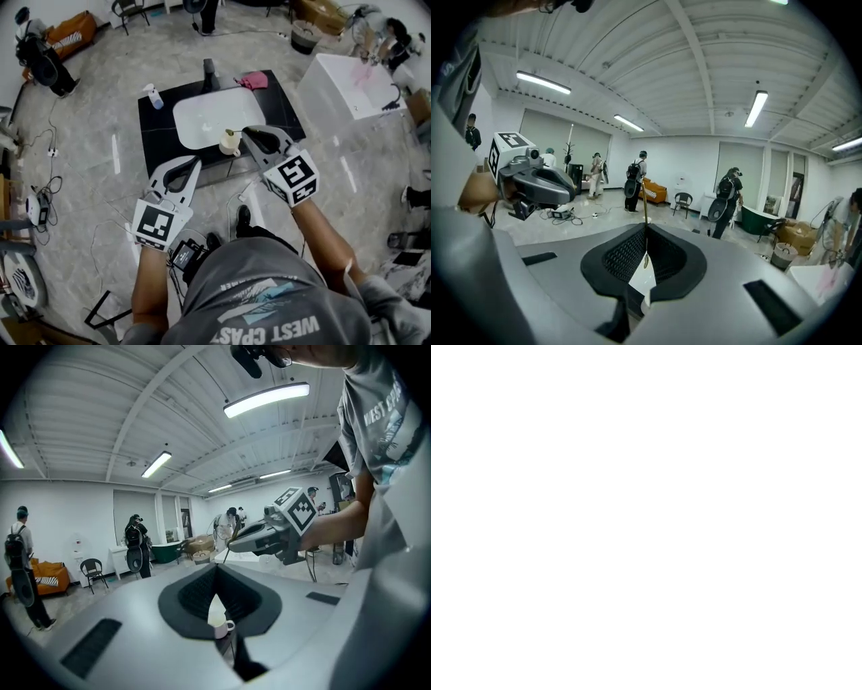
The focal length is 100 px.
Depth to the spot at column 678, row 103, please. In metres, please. 1.96 meters
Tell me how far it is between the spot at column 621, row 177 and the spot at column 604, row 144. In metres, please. 1.70 meters
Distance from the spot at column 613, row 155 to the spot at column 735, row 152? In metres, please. 4.56 meters
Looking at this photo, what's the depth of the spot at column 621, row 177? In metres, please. 4.69 meters
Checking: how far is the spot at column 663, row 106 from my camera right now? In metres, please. 2.24 meters
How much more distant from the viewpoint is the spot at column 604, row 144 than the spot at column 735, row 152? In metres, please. 1.30 meters
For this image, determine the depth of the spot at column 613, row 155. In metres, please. 4.24 meters
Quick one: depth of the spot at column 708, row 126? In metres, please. 2.72 meters
